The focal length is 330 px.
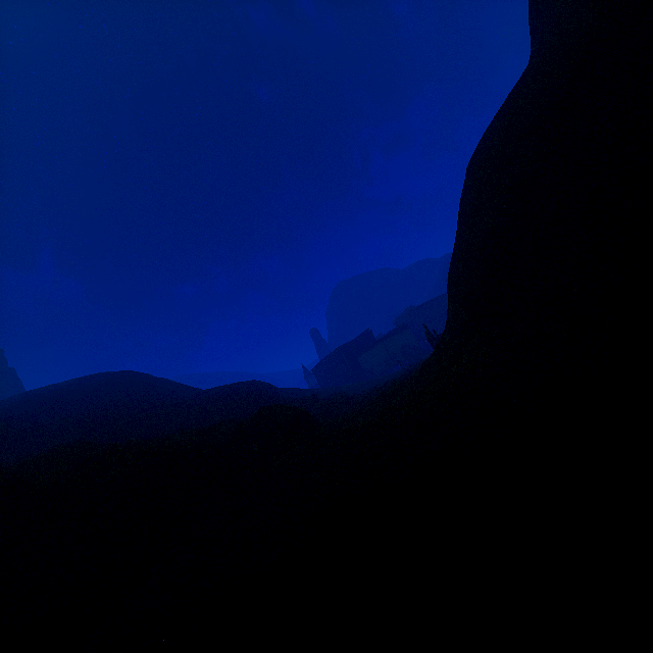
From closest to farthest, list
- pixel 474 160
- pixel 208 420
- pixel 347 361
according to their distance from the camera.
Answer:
pixel 474 160, pixel 208 420, pixel 347 361

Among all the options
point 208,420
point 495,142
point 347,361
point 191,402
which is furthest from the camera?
point 347,361

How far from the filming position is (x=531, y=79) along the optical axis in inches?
637

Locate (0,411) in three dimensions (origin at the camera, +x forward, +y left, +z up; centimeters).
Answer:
(4175, 4168, -1089)

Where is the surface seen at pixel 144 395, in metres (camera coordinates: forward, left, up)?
(42.78, 23.86, -9.02)

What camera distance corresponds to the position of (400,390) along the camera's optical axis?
22.4m

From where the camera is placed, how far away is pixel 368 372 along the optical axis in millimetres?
76000

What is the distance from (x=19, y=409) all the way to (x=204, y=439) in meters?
38.1

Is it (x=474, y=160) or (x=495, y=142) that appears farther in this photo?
(x=474, y=160)

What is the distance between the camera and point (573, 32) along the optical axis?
13359mm

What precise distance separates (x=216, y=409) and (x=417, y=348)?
5020cm

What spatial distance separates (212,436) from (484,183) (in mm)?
21297

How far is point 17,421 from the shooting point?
34438 millimetres

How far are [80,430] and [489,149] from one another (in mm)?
40556

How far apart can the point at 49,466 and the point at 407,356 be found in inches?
2514

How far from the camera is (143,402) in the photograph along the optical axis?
131 feet

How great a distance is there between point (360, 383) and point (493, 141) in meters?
47.7

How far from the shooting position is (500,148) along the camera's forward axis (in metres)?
17.0

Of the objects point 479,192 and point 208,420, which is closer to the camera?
point 479,192

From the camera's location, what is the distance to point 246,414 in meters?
34.4

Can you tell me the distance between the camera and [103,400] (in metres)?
40.7

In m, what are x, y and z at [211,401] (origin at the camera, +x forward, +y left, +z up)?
(39.78, 13.99, -9.14)
